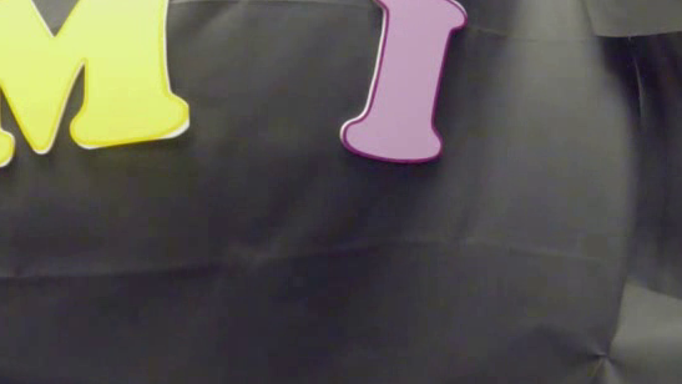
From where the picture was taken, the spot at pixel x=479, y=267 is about 50.1 centimeters away.
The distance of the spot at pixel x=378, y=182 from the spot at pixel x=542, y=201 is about 22.2 centimeters.
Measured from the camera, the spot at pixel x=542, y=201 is 48.7 centimeters away.
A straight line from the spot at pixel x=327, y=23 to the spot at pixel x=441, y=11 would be 15.5 centimeters long.
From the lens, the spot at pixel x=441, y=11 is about 47.9 centimeters away.
